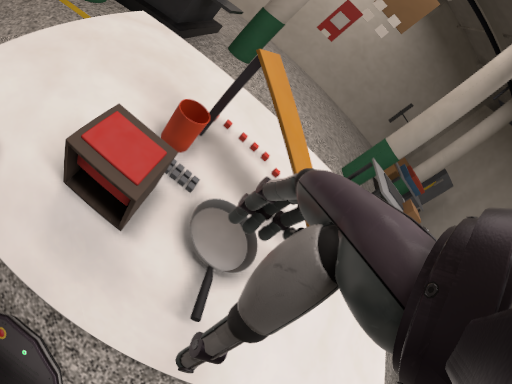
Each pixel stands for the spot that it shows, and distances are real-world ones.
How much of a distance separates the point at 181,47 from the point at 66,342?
5.215 ft

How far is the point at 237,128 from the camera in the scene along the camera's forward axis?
96.7 centimetres

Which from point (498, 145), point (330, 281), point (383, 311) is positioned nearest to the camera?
point (383, 311)

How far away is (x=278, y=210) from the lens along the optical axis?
212 mm

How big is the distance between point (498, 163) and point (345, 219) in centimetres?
795.3

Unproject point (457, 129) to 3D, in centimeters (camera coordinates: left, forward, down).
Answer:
(-720.5, 619.7, -223.5)

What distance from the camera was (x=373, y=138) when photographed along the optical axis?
7.726 m

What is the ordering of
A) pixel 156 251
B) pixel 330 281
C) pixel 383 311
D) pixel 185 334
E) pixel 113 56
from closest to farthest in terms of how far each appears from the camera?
pixel 383 311 < pixel 330 281 < pixel 185 334 < pixel 156 251 < pixel 113 56

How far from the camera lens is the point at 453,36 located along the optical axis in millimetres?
4529

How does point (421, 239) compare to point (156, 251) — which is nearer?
point (421, 239)

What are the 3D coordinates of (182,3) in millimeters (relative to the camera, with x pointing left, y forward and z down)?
(1019, 2480, -2613)

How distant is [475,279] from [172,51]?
4.047 feet

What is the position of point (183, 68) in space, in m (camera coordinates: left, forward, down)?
(0.325, 0.939, -0.553)

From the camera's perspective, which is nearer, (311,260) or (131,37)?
(311,260)

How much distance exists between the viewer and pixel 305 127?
402.9cm

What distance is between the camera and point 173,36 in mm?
1038

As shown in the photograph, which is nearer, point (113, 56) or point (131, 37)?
point (113, 56)

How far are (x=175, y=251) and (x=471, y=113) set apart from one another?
1001.7cm

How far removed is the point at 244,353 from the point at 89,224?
469 mm

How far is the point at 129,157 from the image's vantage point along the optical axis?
39.5cm

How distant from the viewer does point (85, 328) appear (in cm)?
31.3

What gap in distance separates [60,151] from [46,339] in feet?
3.241

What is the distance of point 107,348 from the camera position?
857 mm
